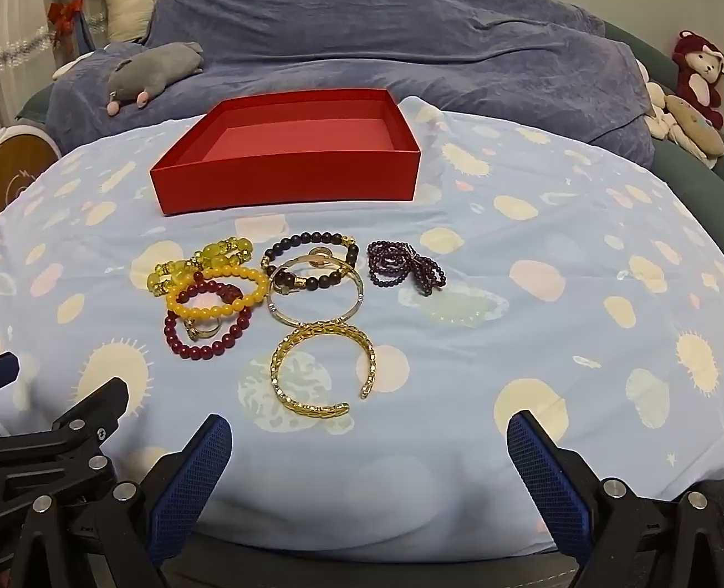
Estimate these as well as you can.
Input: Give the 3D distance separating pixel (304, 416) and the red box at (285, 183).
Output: Roughly 19.6 cm.
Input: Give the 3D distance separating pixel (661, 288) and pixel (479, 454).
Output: Roughly 26.6 cm.
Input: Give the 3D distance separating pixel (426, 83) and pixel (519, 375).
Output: Roughly 95.2 cm.
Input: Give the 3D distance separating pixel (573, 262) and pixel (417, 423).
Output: Roughly 20.0 cm.
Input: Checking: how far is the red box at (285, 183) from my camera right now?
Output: 27.7 cm, roughly.
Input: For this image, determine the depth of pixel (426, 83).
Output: Its depth is about 85.6 cm.
